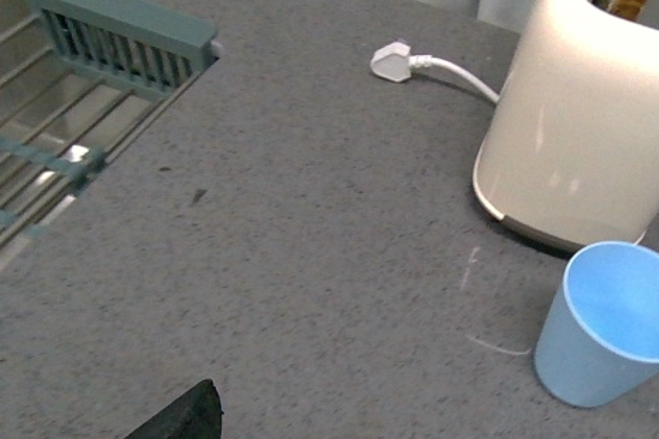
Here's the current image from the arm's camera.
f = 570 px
Please report the distance between the fingertips and the cream toaster.
Answer: 27.4 centimeters
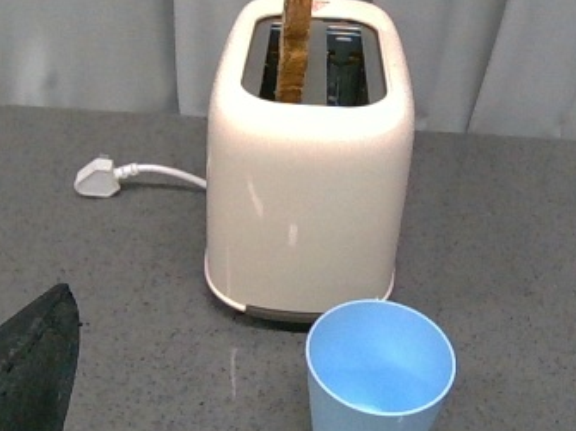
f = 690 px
Please report the distance between the fingertips and the toaster.
Answer: 30.8 centimeters
